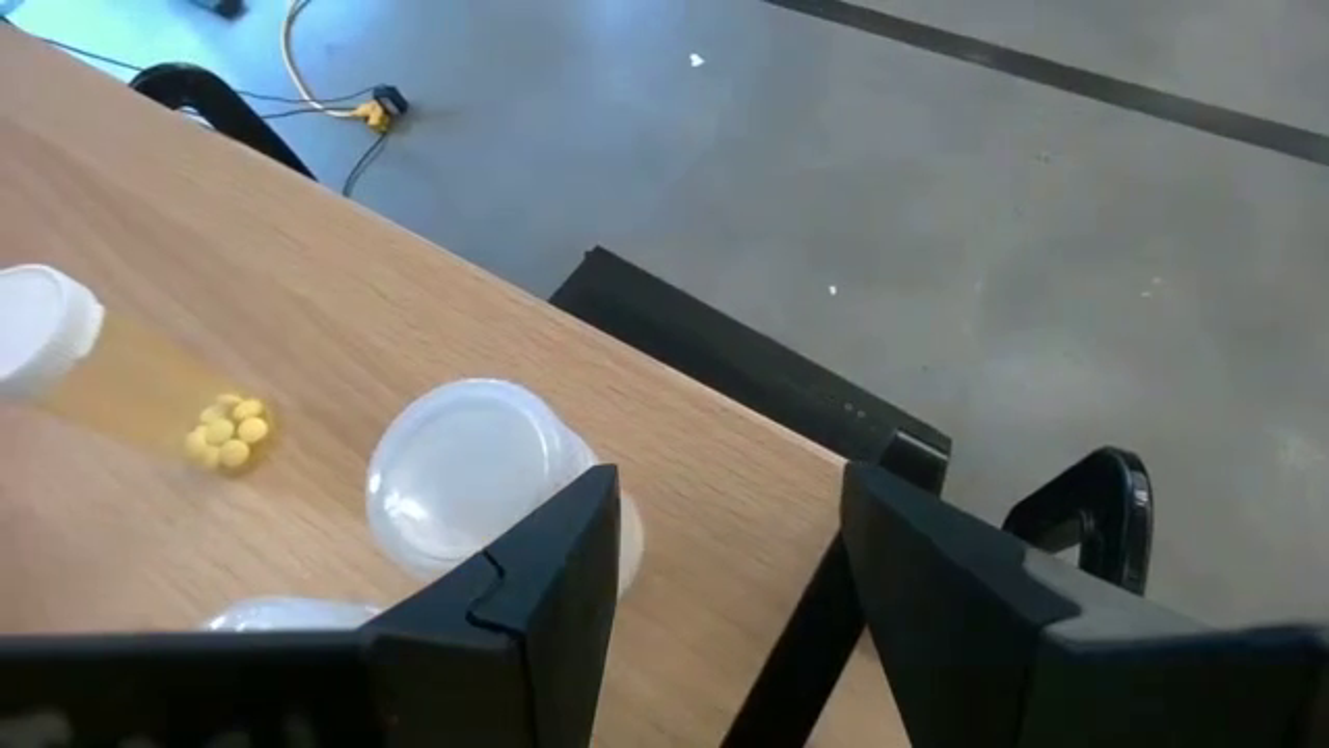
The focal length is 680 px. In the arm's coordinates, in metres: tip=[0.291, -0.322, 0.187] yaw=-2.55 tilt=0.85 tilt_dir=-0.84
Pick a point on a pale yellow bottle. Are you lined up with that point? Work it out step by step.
Pale yellow bottle: at (94, 366)
Where the gripper would land if it went straight down: (756, 552)
Offset right in the image ≈ -0.122 m
Offset up in the image ≈ 0.025 m
Image right, in the arm's axes = (cos(yaw), sin(yaw)) = (cos(-2.55), sin(-2.55)) = (-0.830, -0.558)
Image up, in the arm's axes = (-sin(yaw), cos(yaw)) = (0.558, -0.830)
Move = offset right × image right + offset up × image up = -0.122 × (-0.830, -0.558) + 0.025 × (0.558, -0.830) = (0.115, 0.047) m
Goal = tip + move = (0.291, -0.322) + (0.115, 0.047) = (0.406, -0.275) m
Distance to move = √(0.115² + 0.047²) = 0.124 m
Lined up (within 0.02 m)? 0.124 ≥ 0.02, so no
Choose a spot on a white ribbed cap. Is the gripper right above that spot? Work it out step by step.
White ribbed cap: at (52, 312)
Where the gripper would land if it went straight down: (756, 552)
Offset right in the image ≈ -0.124 m
Offset up in the image ≈ 0.031 m
Image right, in the arm's axes = (cos(yaw), sin(yaw)) = (cos(-2.55), sin(-2.55)) = (-0.830, -0.558)
Image up, in the arm's axes = (-sin(yaw), cos(yaw)) = (0.558, -0.830)
Move = offset right × image right + offset up × image up = -0.124 × (-0.830, -0.558) + 0.031 × (0.558, -0.830) = (0.120, 0.043) m
Goal = tip + move = (0.291, -0.322) + (0.120, 0.043) = (0.411, -0.279) m
Distance to move = √(0.120² + 0.043²) = 0.127 m
Lined up (within 0.02 m)? 0.127 ≥ 0.02, so no
